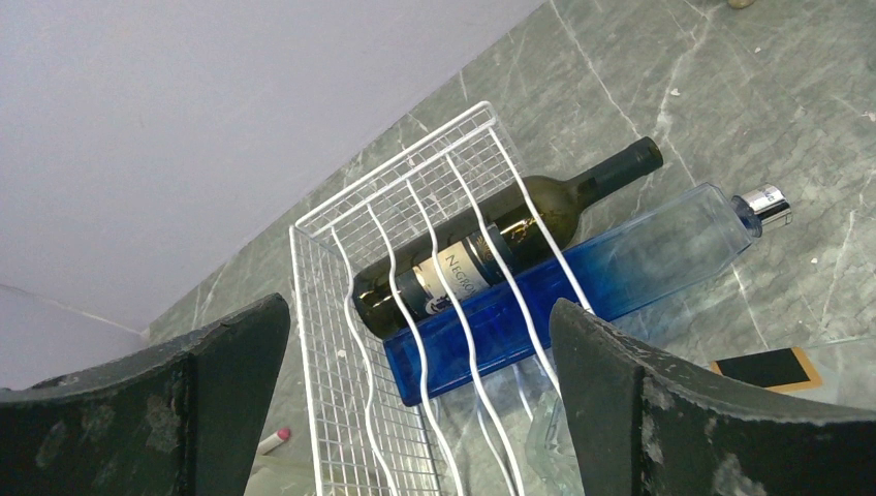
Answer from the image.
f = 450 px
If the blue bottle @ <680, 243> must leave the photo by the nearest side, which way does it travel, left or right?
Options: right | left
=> right
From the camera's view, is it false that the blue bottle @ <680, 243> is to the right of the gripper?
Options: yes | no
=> no
